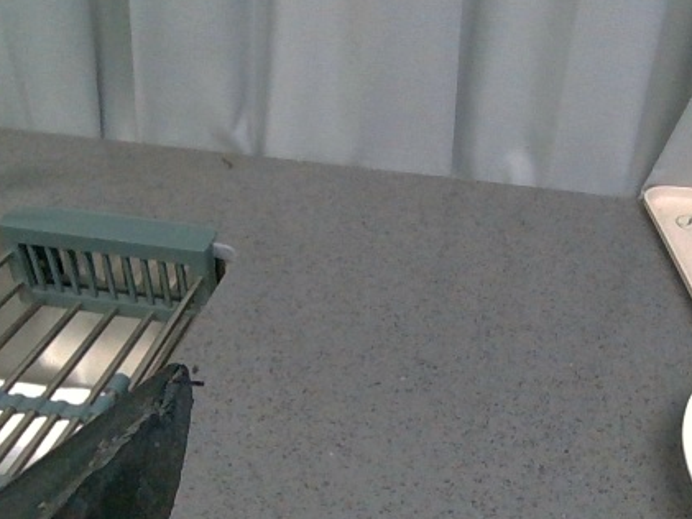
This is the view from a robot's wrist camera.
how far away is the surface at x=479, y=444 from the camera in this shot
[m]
0.394 meters.
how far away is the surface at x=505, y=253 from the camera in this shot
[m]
0.581 meters.
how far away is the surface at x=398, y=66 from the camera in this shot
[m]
0.644 meters.
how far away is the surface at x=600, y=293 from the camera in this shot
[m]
0.532 meters.
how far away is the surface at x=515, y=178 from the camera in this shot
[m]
0.693 meters.
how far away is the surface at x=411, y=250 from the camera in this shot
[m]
0.584 meters.
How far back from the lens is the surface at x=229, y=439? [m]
0.398 meters.
